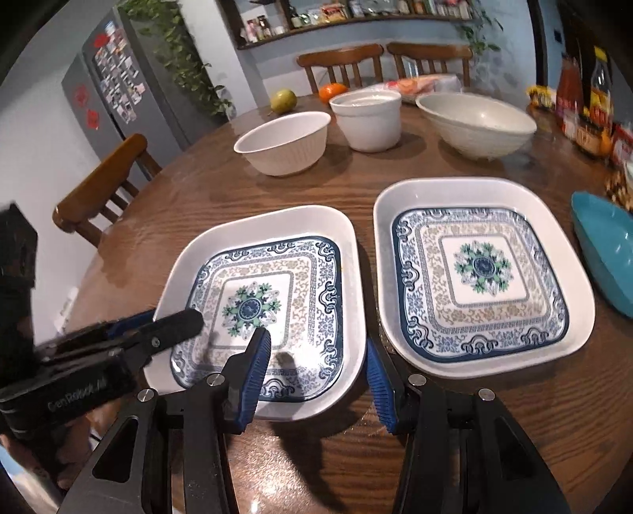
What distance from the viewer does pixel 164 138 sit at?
97.6 cm

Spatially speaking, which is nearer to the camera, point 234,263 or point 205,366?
point 205,366

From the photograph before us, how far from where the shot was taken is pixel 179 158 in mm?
511

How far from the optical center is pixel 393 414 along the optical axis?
0.066 metres

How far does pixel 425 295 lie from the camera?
13.0 centimetres

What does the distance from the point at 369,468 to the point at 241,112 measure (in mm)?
1629

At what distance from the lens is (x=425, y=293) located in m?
0.131

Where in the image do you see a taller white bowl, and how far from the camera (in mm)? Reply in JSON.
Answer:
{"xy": [368, 119], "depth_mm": 213}

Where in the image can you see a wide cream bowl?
(475, 123)

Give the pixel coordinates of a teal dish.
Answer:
(605,253)

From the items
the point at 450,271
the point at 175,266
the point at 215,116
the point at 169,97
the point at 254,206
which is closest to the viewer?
the point at 450,271

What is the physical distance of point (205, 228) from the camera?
0.782 feet

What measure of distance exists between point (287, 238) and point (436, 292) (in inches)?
4.53

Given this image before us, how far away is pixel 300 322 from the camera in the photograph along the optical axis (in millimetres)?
139

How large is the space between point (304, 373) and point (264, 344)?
30 mm

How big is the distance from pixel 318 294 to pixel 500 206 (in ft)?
0.536

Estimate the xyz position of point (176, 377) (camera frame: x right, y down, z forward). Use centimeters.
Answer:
(-9.2, 7.2, 13.3)

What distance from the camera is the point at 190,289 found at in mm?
180

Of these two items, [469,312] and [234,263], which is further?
[234,263]

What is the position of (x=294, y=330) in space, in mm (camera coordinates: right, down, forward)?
(-11, 34, 137)
